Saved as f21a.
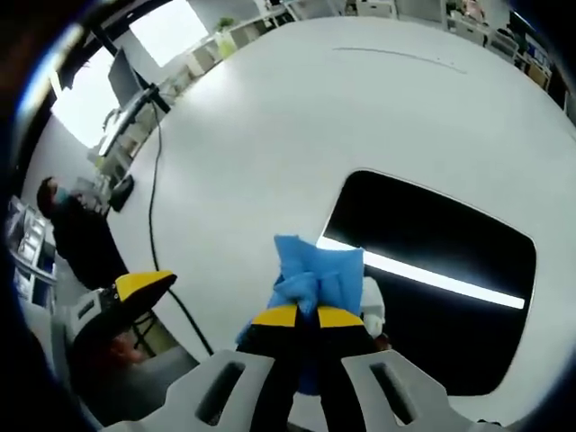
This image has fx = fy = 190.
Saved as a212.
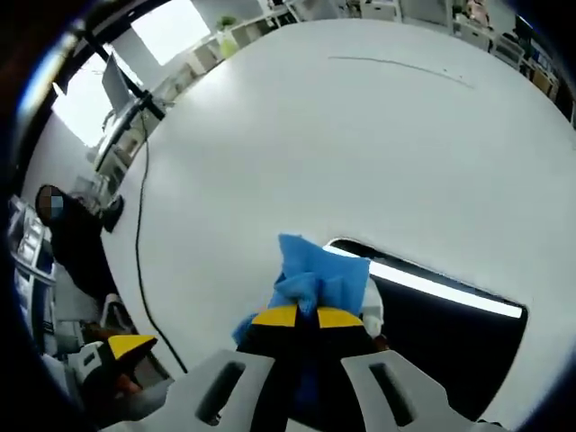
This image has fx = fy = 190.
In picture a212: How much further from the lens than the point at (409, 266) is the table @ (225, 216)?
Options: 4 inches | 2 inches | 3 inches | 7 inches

3 inches

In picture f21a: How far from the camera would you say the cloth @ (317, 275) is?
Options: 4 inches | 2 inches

4 inches

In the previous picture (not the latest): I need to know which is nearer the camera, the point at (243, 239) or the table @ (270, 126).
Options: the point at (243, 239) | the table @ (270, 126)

the point at (243, 239)

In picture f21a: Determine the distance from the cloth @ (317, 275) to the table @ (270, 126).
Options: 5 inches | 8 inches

8 inches

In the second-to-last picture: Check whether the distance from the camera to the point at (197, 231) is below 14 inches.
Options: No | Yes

Yes

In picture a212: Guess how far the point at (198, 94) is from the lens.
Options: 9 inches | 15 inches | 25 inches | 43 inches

15 inches

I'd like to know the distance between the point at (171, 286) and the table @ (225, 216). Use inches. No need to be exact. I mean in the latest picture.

4 inches

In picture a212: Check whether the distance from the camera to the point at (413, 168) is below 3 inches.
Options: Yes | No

No

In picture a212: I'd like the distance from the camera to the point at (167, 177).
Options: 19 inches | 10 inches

10 inches

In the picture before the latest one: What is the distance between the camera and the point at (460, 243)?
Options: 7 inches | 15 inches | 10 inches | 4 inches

4 inches

